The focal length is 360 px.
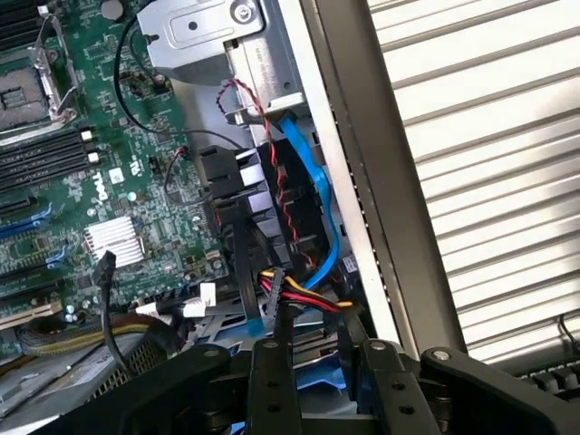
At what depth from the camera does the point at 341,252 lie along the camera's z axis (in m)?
0.238

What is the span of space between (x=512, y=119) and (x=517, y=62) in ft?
0.192

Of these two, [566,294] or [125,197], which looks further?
[566,294]

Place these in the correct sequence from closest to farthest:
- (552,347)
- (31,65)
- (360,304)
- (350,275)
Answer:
(360,304) < (350,275) < (31,65) < (552,347)

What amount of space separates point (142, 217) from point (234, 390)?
27.9 centimetres

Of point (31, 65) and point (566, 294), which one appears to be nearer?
point (31, 65)

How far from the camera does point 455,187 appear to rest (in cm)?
37.3

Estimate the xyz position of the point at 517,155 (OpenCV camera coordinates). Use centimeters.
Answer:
(24.2, -7.0, 37.5)

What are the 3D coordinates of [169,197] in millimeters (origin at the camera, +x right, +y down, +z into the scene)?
(-110, -22, 324)

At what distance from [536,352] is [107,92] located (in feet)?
1.680

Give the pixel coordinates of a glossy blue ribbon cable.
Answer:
(323, 188)

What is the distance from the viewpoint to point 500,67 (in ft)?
1.207

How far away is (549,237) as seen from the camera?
380mm

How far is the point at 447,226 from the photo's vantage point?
374 mm

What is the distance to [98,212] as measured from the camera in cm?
34.0

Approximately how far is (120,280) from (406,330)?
0.272 meters

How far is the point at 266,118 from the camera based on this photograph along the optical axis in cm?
19.5

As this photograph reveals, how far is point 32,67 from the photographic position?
329 mm

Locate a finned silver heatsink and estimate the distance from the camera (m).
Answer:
[113,239], 0.334 m
